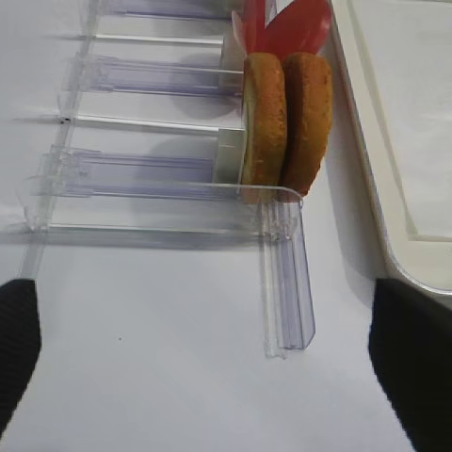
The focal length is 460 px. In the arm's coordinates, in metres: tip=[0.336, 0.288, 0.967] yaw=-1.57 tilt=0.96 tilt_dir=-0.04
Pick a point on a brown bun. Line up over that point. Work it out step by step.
Brown bun: at (309, 87)
Spot straight below the gripper: (191, 418)
Error right in the picture: about 0.063 m
Error up in the picture: about 0.157 m
Picture right, in the arm's axes = (cos(yaw), sin(yaw)) = (cos(-1.57), sin(-1.57)) = (0.001, -1.000)
Picture up, in the arm's axes = (-sin(yaw), cos(yaw)) = (1.000, 0.001)
Move = error right * picture right + error up * picture up = 0.063 * (0.001, -1.000) + 0.157 * (1.000, 0.001) = (0.157, -0.063) m
New position = tip + move = (0.336, 0.288) + (0.157, -0.063) = (0.493, 0.225) m
Length of the move = sqrt(0.157^2 + (-0.063)^2) = 0.169 m
Lined up before moving (within 0.02 m)? 0.169 >= 0.02, so no
